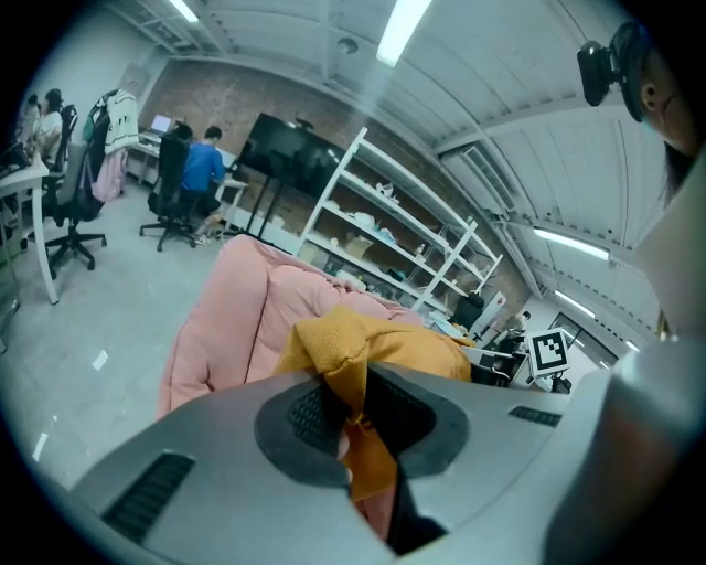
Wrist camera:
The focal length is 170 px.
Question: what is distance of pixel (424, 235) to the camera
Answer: 2.58 meters

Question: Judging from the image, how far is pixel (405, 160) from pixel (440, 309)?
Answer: 2.59 meters

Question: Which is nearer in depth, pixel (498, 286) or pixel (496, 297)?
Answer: pixel (496, 297)

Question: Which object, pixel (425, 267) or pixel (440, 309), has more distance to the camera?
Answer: pixel (440, 309)

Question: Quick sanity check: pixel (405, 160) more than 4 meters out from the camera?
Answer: no

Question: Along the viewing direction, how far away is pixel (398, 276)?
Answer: 2.45 meters

